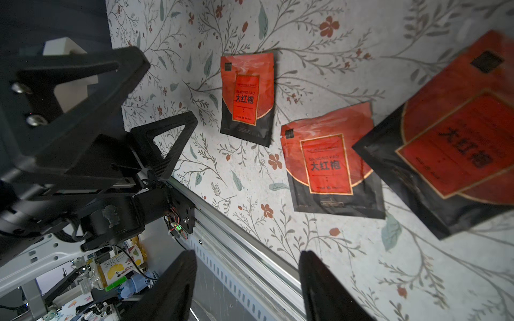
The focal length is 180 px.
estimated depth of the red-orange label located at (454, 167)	11.0 cm
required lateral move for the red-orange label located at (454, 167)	right
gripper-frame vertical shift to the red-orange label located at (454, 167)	up 3.3 cm
